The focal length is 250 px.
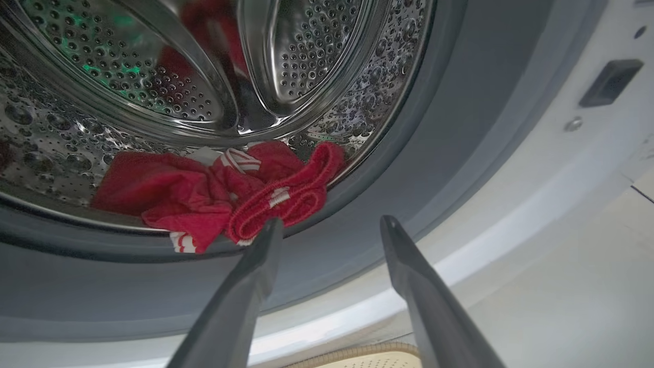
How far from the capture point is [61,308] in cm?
13.1

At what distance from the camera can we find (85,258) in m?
0.161

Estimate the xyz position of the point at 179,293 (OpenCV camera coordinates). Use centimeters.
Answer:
(-9.8, 7.6, 16.5)

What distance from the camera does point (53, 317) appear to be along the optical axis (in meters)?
0.126

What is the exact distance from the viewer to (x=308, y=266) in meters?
0.161

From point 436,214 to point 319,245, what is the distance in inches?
3.05

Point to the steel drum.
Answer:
(153, 76)

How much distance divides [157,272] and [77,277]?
44mm

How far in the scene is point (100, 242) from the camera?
17.6 cm

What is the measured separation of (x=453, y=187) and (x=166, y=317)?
17.9 cm

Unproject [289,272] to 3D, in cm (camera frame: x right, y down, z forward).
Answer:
(-2.4, 6.1, 16.5)

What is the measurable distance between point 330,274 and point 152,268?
0.128m

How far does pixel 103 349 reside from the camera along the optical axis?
0.437ft

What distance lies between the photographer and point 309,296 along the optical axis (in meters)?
0.154

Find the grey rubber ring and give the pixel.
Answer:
(383, 174)

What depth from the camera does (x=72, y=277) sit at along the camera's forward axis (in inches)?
5.78
